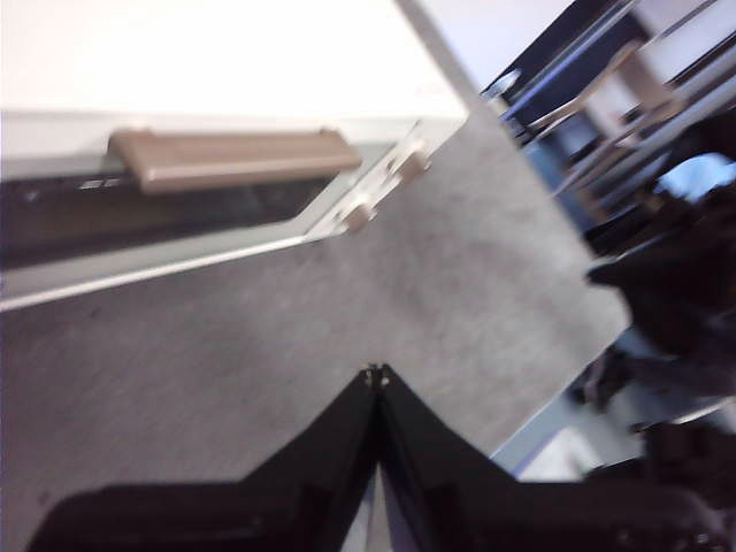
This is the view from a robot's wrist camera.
* **the spot at pixel column 340, row 265 or the spot at pixel column 350, row 204 in front:** The spot at pixel column 350, row 204.
* **the spot at pixel column 301, row 41 z-depth:** 30.8 centimetres.
* **larger camera distance the spot at pixel column 101, row 392 or the spot at pixel column 439, row 352:** The spot at pixel column 439, row 352.
* **Distance (the spot at pixel column 439, row 352, the spot at pixel column 451, row 278):** 11.7 centimetres.
* **distance camera to the spot at pixel column 178, row 188:** 22.7 centimetres.
* **distance between the spot at pixel column 350, row 204 and the spot at pixel column 178, row 188:** 23.8 centimetres.
* **the spot at pixel column 451, row 278 distance to camera:** 65.1 centimetres.
